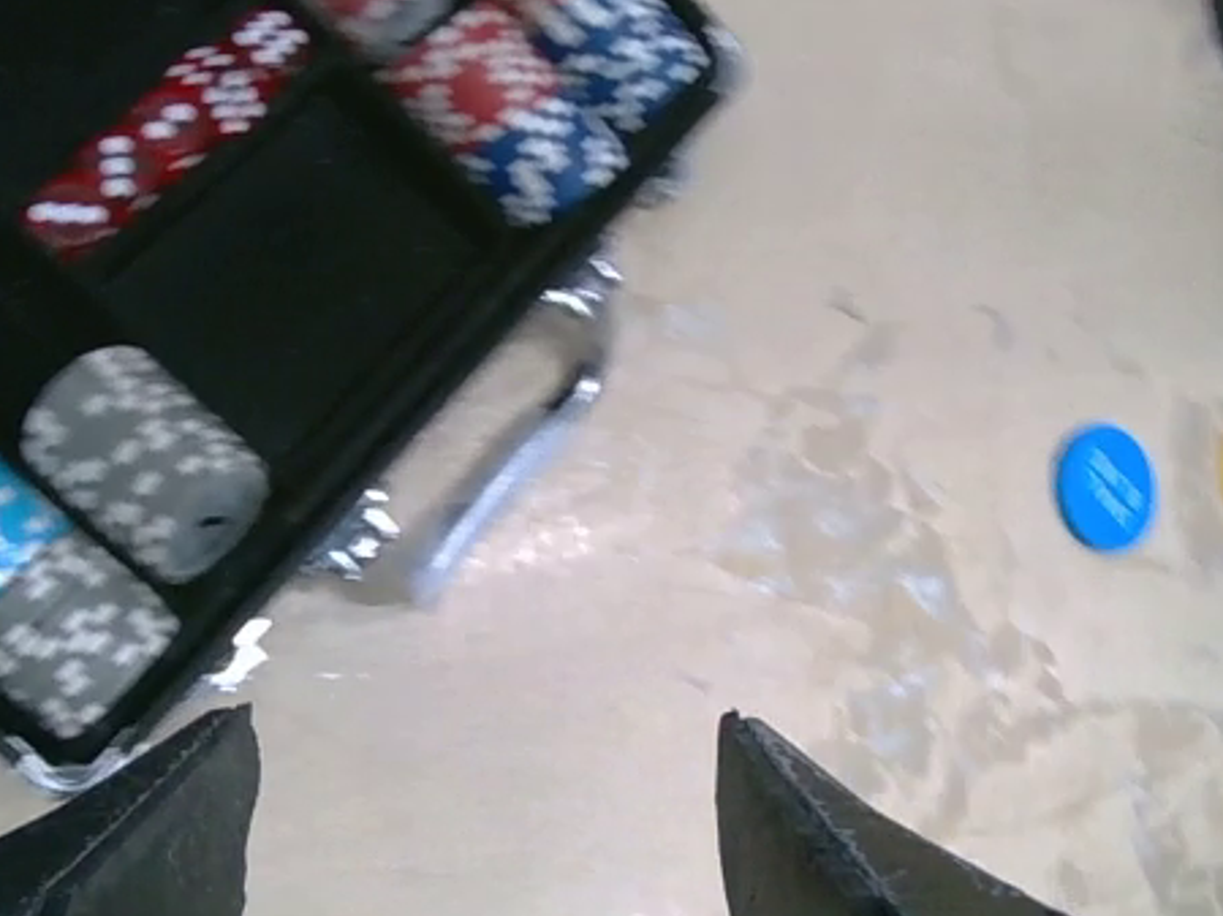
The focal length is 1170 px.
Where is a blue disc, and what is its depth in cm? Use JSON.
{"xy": [1102, 458], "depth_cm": 46.0}
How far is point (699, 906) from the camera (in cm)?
37.8
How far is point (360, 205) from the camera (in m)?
0.344
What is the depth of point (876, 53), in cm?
43.9
